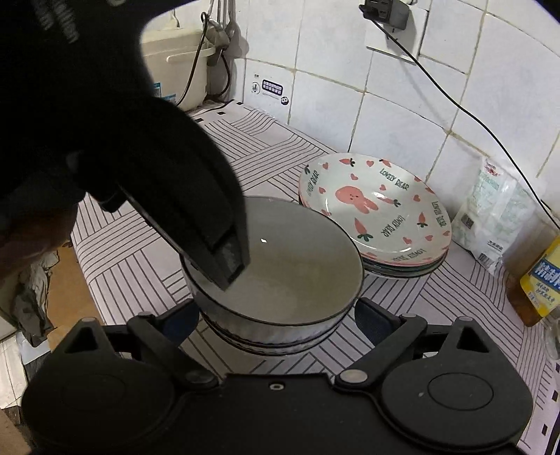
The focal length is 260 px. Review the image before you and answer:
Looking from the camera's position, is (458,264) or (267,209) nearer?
(267,209)

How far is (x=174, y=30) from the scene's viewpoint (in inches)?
15.88

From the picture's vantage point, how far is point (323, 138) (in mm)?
477

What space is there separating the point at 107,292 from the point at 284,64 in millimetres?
502

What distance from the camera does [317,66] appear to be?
0.397 meters

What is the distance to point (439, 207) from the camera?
0.304m

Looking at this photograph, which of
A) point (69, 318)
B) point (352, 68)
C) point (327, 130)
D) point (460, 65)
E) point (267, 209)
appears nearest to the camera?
point (267, 209)

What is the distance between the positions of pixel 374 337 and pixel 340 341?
0.431ft

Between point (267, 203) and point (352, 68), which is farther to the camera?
point (352, 68)

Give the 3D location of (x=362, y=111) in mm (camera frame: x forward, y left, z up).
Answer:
(390, -151, 222)

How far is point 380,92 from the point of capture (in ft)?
1.134

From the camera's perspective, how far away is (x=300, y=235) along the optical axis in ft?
0.567

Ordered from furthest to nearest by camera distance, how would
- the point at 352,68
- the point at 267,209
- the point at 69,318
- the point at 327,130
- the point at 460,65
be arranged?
the point at 69,318 → the point at 327,130 → the point at 352,68 → the point at 460,65 → the point at 267,209

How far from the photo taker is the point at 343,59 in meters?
0.353

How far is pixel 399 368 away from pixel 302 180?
0.882 feet

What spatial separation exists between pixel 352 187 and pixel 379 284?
14.3 centimetres

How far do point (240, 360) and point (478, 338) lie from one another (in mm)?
188

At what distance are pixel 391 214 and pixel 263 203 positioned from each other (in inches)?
8.27

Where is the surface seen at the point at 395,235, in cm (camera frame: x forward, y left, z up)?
(29.1, -14.7, 0.6)

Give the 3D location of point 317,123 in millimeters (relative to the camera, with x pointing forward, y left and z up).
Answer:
(468, -84, 230)

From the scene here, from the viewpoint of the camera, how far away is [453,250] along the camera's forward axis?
31.9 cm

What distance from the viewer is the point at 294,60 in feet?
1.371

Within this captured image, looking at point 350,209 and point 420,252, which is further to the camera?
point 350,209
